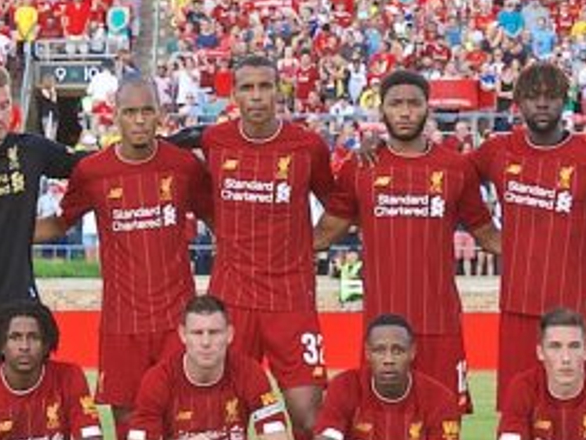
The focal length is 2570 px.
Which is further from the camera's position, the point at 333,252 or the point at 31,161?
the point at 333,252

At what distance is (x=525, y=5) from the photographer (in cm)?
3700

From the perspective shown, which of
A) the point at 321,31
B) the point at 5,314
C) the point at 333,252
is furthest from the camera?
the point at 321,31

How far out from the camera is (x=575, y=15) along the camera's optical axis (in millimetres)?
36928

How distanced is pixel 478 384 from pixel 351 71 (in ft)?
32.4

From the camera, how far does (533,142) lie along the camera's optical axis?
11.6 metres

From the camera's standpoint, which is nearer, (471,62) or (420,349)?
(420,349)

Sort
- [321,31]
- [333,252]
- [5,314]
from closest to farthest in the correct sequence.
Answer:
[5,314]
[333,252]
[321,31]

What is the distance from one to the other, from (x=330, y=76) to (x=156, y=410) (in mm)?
24954

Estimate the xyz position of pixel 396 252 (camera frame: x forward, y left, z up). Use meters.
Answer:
(11.55, -0.46, -0.15)

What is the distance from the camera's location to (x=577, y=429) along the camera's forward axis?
423 inches

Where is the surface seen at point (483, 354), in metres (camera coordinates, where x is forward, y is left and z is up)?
(29.28, -2.17, -1.52)

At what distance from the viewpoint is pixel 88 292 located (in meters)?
30.0

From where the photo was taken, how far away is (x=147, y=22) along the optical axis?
38.5m

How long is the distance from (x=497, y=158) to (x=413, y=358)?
1127 millimetres

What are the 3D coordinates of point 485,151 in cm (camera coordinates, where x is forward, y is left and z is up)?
(1169, -87, 31)

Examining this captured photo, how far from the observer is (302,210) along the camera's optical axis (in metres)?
11.6

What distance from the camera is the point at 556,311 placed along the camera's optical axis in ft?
34.8

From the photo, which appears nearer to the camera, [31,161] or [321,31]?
[31,161]

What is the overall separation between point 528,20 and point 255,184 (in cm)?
2557

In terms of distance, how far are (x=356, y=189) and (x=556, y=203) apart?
0.90 meters

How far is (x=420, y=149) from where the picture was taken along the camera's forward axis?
11.5m

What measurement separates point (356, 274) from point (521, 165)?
18875 millimetres
